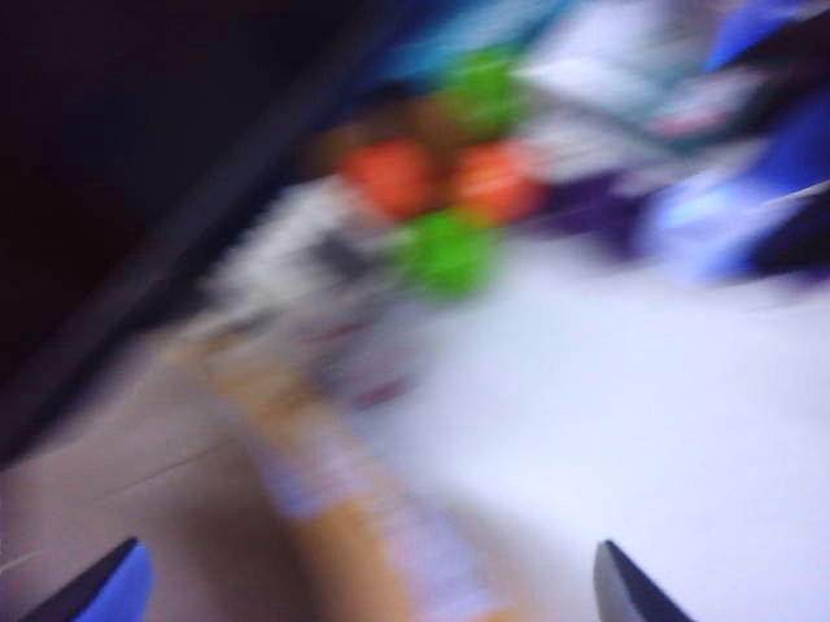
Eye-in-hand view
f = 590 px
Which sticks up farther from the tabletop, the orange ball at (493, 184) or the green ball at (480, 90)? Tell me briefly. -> The one that's taller is the green ball.
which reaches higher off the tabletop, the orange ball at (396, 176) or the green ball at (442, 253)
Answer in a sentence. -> Of the orange ball at (396, 176) and the green ball at (442, 253), the orange ball is taller.
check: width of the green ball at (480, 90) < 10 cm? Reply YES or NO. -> YES
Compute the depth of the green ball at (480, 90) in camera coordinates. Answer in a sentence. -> From the lens, the green ball at (480, 90) is about 50.3 cm away.
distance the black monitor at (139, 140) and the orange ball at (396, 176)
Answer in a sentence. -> In the real scene, the black monitor at (139, 140) and the orange ball at (396, 176) are separated by 20.2 cm, point to point.
